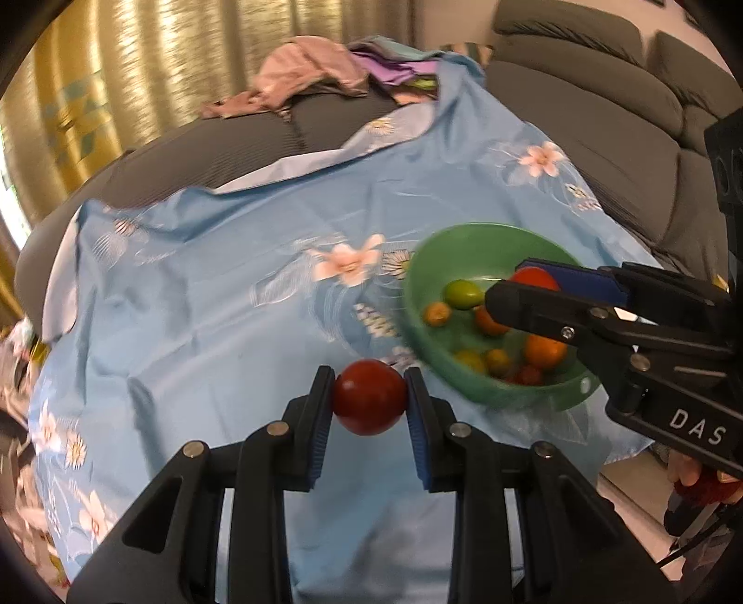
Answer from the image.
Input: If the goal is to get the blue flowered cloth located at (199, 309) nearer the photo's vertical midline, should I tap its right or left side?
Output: Left.
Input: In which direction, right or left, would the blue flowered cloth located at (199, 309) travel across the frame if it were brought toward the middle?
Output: Right.
